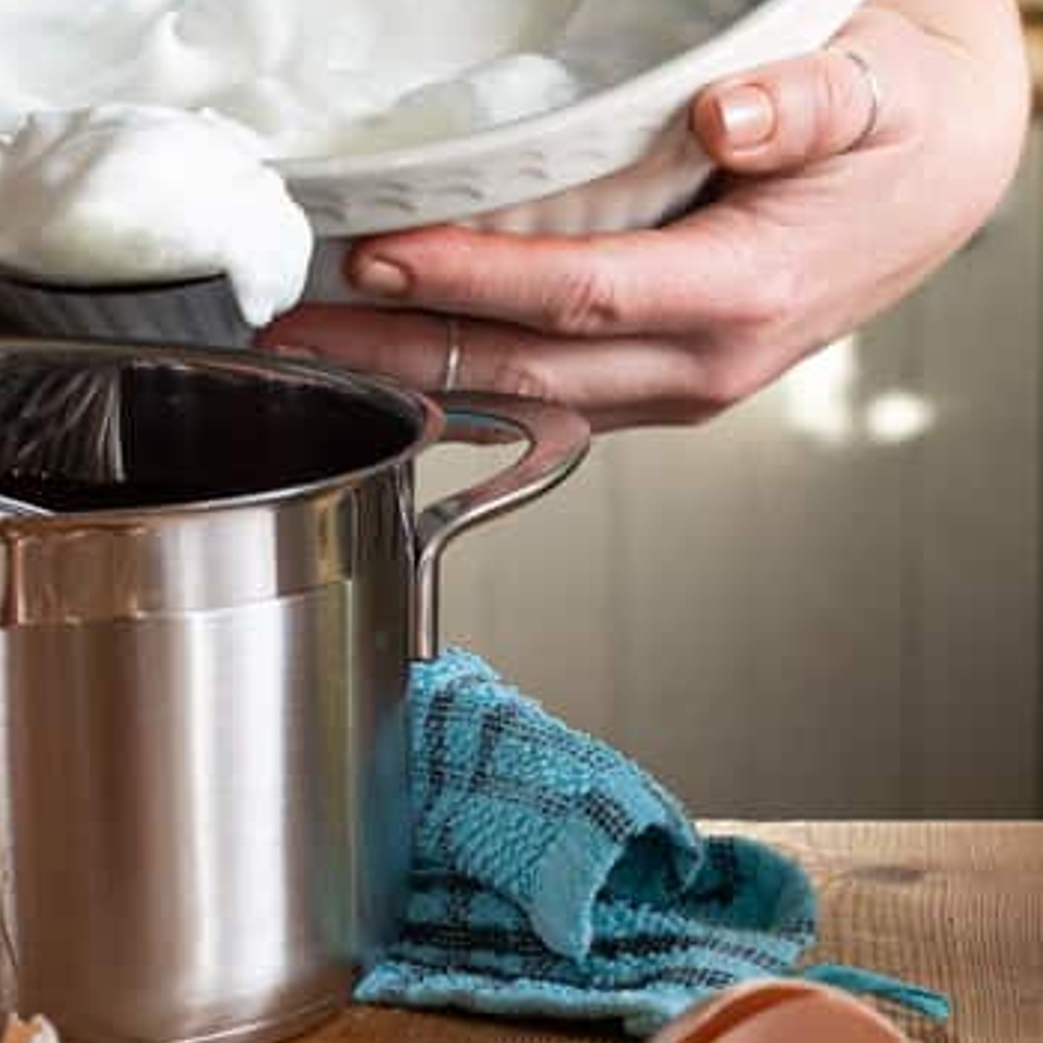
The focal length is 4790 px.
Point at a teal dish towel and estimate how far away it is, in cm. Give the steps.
Pixel: (579, 877)
Endpoints: (412, 800), (943, 1014)
Size in the image = √((943 − 412)² + (1014 − 800)²) = 573 px
Actual size ≈ 11.1 cm
Depth = focal length × actual size / size in the image = 4790 × 11.1 / 573 = 92.8 cm
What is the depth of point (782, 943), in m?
0.922
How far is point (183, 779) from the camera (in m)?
0.846
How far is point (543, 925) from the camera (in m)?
0.914
